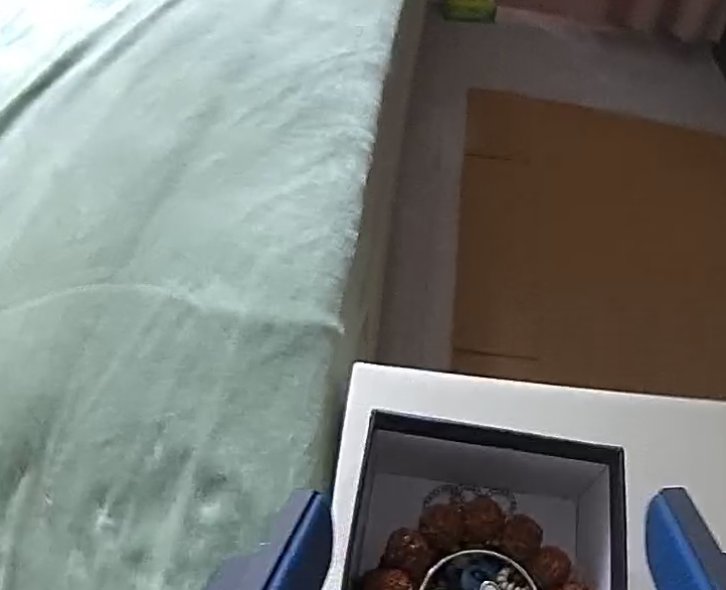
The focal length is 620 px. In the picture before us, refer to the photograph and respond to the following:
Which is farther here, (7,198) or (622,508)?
(7,198)

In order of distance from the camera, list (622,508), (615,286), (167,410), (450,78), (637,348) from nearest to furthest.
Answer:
1. (622,508)
2. (167,410)
3. (637,348)
4. (615,286)
5. (450,78)

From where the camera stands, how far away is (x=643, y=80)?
1.339 meters

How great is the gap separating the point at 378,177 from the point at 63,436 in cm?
31.9

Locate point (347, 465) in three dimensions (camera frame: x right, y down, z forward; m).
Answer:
(-0.009, 0.079, 0.283)

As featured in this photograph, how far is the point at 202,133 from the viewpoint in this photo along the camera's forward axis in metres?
0.450

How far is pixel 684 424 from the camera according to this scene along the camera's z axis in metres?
0.296

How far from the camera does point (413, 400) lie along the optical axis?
307 mm

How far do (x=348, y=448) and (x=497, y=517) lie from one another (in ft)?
0.279

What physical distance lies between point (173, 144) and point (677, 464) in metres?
0.398

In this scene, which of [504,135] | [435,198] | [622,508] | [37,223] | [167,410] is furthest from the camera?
[504,135]

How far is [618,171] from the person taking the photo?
1.109 m

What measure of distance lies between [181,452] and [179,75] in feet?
1.153

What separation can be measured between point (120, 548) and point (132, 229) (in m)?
0.205

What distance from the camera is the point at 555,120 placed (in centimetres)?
120.4

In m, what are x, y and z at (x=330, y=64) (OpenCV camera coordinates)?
(-0.034, -0.200, 0.519)

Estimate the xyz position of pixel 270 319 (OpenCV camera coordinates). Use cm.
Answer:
(-5.1, 1.3, 33.9)

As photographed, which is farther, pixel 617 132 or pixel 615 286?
pixel 617 132

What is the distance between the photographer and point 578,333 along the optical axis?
87.0 cm

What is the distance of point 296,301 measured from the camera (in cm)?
34.9

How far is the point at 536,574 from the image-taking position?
0.728 ft

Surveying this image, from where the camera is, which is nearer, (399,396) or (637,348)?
(399,396)

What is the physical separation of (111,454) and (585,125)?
3.835 feet
